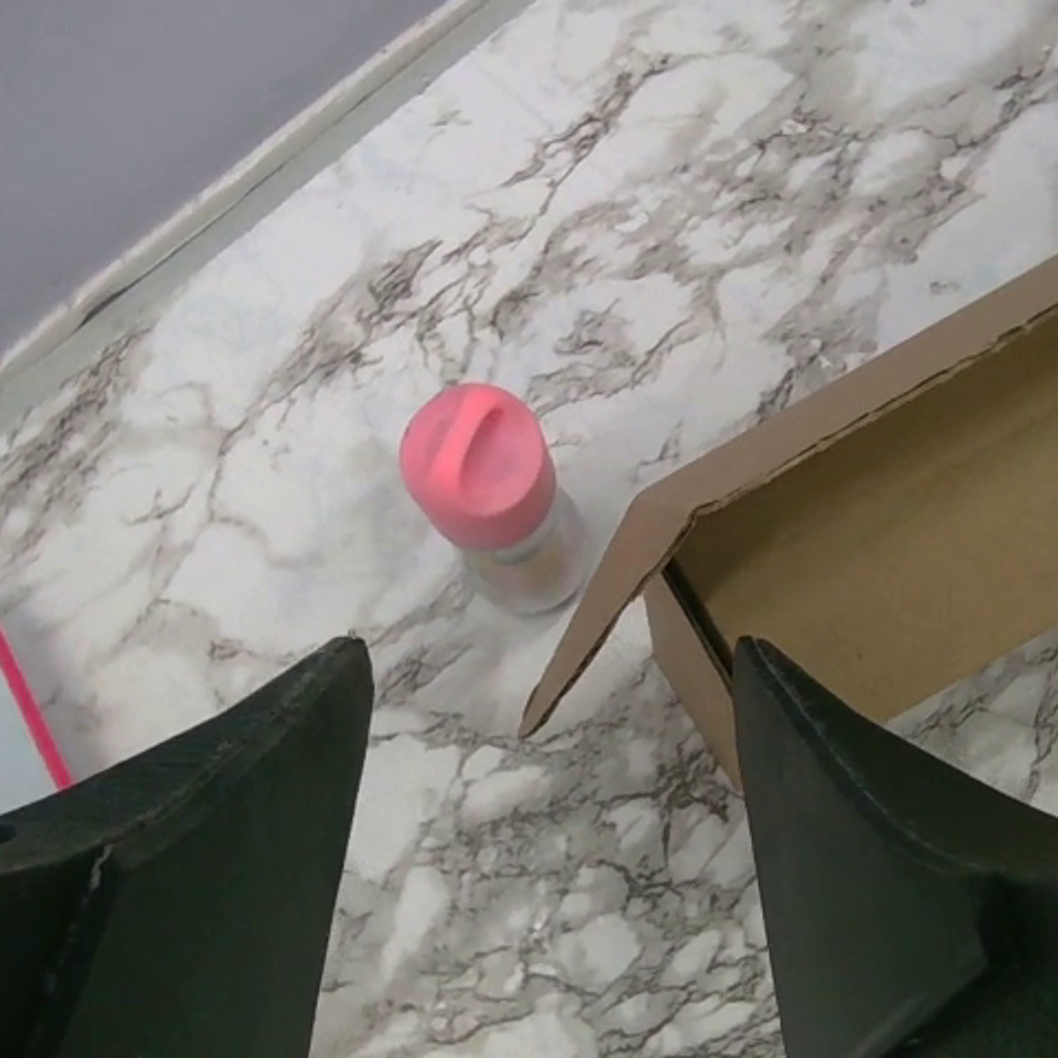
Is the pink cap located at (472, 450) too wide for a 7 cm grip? No.
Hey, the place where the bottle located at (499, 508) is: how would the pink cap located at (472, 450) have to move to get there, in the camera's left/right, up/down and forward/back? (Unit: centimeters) Right: 0.7 cm; down: 1.6 cm; forward: 0.1 cm.
